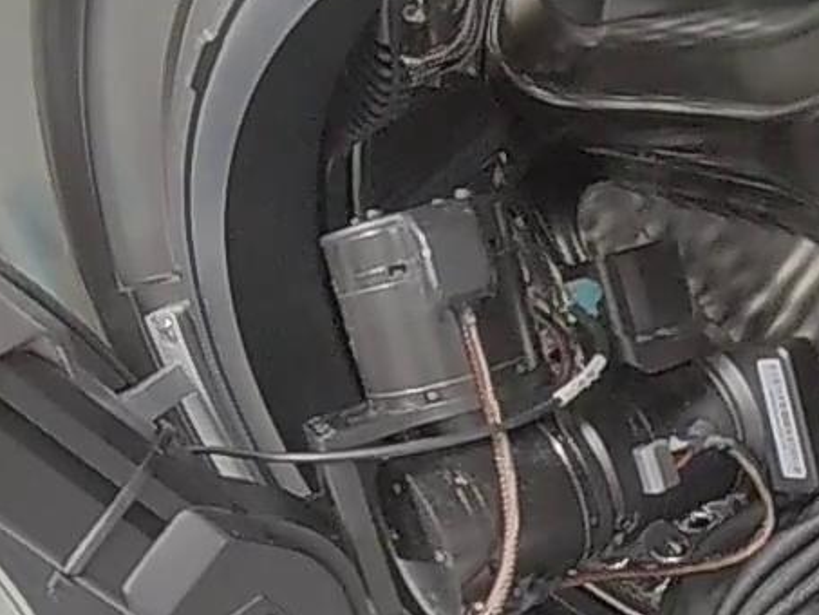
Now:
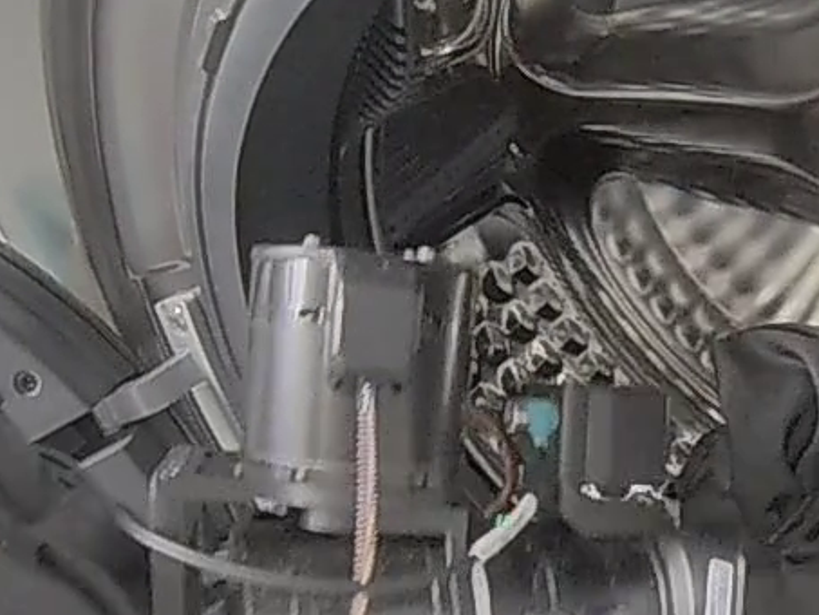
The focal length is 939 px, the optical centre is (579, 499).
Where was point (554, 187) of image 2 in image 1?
[543, 197]
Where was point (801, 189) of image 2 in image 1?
[787, 200]
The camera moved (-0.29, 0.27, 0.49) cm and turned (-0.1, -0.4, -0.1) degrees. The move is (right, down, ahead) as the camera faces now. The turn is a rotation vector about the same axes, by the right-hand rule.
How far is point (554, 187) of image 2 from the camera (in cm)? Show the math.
In image 1: (543, 197)
Lens distortion: too large to triangulate
Depth ≈ 56.4 cm
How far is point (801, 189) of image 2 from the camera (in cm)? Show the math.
In image 1: (787, 200)
Lens distortion: too large to triangulate
Depth ≈ 46.5 cm
